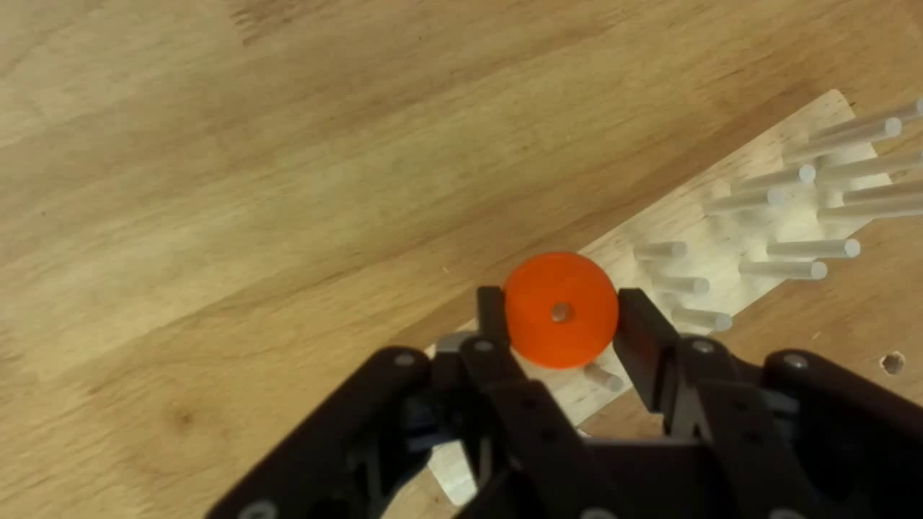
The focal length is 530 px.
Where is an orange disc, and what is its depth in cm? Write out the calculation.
Position in the image: (533, 339)
Edges: (559, 252), (564, 368)
Apparent size = √((564 − 559)² + (368 − 252)²) = 116 px
Actual size ≈ 3.6 cm
Distance = focal length × actual size / apparent size = 530 × 3.6 / 116 = 16.4 cm
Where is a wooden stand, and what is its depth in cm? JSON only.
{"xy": [721, 238], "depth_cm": 20.3}
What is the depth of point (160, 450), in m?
0.182
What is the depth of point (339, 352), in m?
0.192
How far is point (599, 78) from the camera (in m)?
0.209
